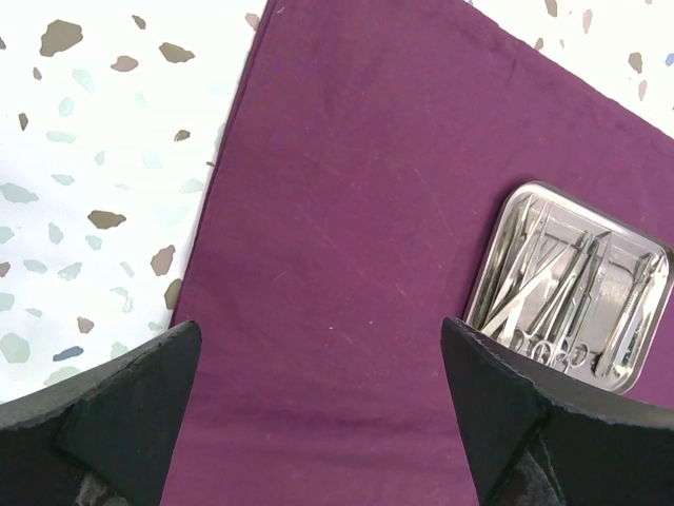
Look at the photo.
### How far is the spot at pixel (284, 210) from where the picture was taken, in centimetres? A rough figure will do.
About 28 cm.

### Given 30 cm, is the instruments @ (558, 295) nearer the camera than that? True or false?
False.

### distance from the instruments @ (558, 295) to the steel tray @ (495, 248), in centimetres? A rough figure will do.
About 9 cm.

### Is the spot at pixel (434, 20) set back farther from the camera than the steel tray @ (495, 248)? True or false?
False.

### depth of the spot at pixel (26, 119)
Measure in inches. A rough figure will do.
About 9 in.

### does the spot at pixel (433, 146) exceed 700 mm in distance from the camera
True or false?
False.

